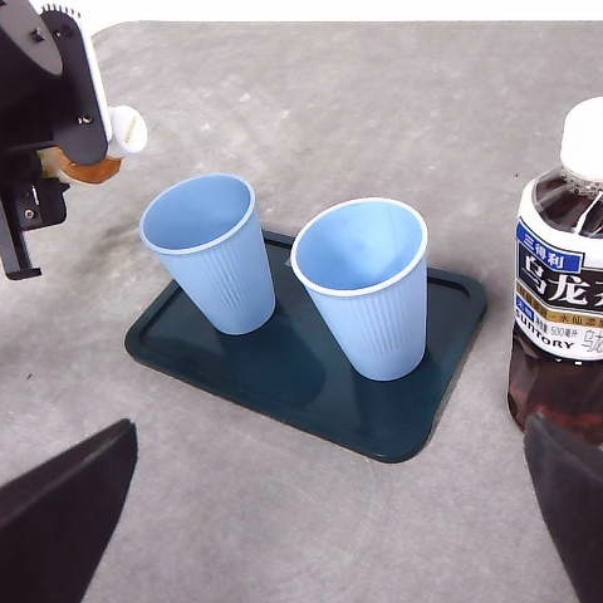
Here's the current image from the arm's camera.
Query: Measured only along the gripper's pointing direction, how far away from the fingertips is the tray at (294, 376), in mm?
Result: About 263 millimetres
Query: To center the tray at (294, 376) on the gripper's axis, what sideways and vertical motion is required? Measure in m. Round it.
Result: Left by 0.03 metres / down by 0.13 metres
